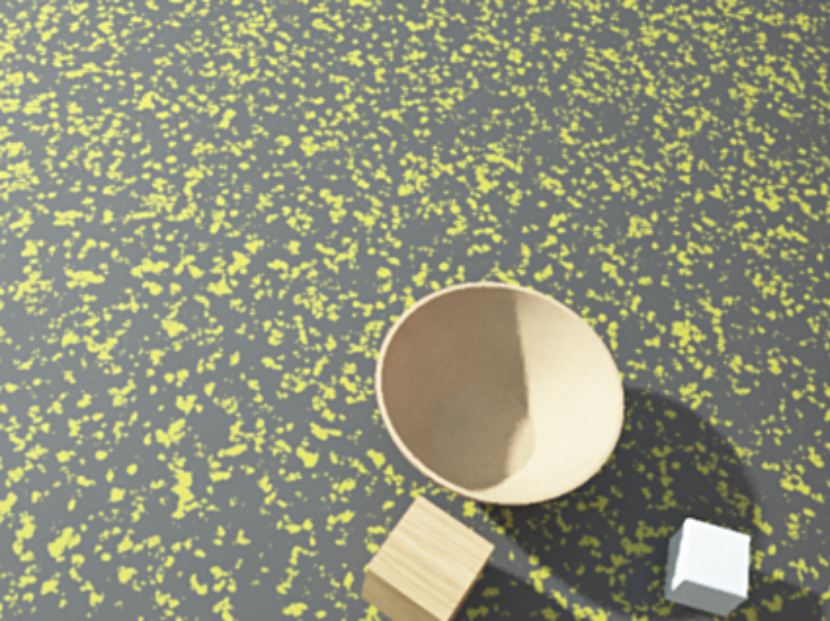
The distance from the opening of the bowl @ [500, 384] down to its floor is 5.7 cm.
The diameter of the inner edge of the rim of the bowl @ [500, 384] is 13.4 cm.
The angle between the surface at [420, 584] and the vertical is 90°.
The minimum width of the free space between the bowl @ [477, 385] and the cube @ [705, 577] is 6.0 cm.
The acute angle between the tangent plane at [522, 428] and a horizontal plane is 1°.
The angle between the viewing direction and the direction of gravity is 35°.
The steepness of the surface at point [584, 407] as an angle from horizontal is 58°.
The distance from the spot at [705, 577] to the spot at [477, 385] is 17.0 cm.
